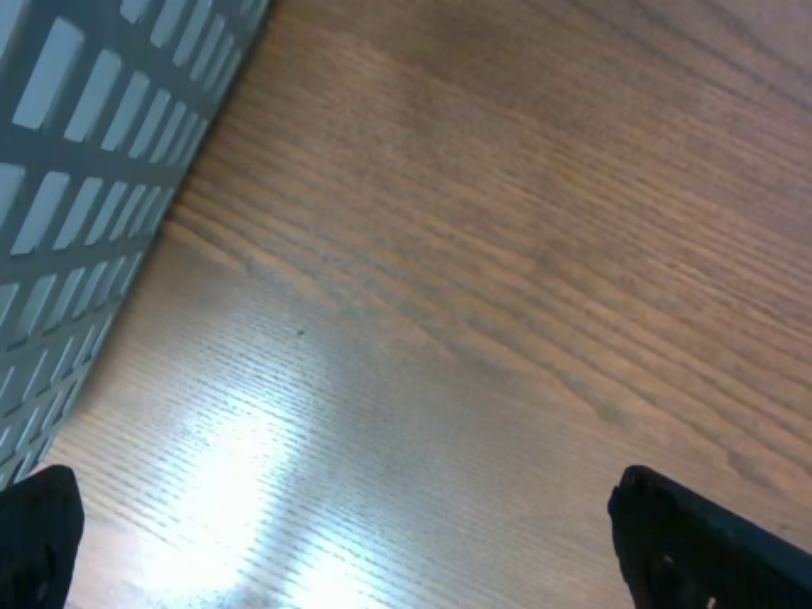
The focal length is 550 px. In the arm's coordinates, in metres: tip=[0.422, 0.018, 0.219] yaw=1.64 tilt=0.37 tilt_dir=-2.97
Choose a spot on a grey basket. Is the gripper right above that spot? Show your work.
Grey basket: pixel (4, 117)
Going straight down, the gripper lands at: (354, 329)
Offset right in the picture: about -0.076 m
Offset up in the picture: about 0.072 m
Picture right, in the arm's axes = (cos(yaw), sin(yaw)) = (cos(1.64), sin(1.64)) = (-0.069, 0.998)
Picture up, in the arm's axes = (-sin(yaw), cos(yaw)) = (-0.998, -0.069)
Move = offset right * picture right + offset up * picture up = -0.076 * (-0.069, 0.998) + 0.072 * (-0.998, -0.069) = (-0.067, -0.081) m
New position = tip + move = (0.422, 0.018) + (-0.067, -0.081) = (0.355, -0.063) m
Length of the move = sqrt((-0.067)^2 + (-0.081)^2) = 0.105 m
Lined up (within 0.02 m)? 0.105 >= 0.02, so no
